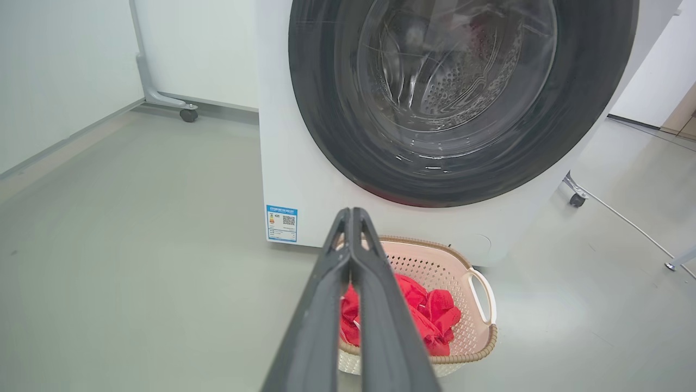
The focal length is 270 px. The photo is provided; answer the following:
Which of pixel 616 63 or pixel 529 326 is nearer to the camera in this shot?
pixel 616 63

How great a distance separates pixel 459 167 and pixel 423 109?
0.416ft

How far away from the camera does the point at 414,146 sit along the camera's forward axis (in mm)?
491

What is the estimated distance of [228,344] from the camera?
0.489 meters

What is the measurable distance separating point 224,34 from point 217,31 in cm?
3.0

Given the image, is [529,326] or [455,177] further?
[529,326]

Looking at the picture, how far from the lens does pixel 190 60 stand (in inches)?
42.32

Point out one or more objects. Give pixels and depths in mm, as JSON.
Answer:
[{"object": "basket", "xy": [435, 267], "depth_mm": 575}]

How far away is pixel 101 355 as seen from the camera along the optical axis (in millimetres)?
429

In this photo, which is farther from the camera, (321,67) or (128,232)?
(128,232)

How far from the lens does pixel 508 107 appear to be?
1.502 ft

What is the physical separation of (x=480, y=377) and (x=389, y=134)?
1.699 feet

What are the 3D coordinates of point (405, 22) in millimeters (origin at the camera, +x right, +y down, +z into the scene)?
(84, -278, 388)

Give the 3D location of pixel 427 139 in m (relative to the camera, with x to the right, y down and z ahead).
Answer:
(0.144, -0.128, 0.492)

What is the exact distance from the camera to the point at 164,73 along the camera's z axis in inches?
43.96

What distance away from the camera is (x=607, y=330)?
2.239ft

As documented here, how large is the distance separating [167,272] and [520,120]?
77.6 cm

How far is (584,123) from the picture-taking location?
1.383ft
